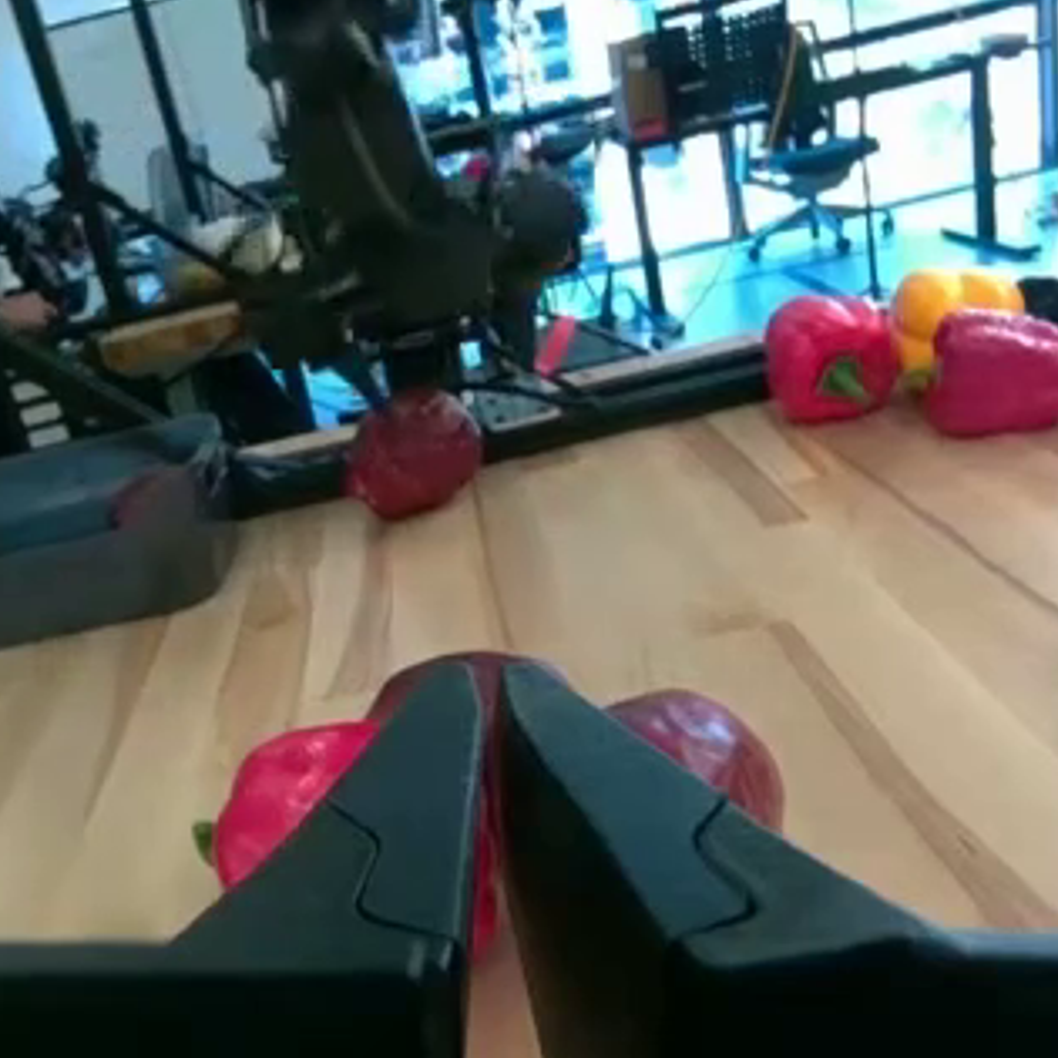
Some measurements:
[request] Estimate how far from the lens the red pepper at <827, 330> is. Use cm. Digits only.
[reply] 66.9
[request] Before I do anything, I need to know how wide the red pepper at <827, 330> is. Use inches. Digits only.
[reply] 3.0
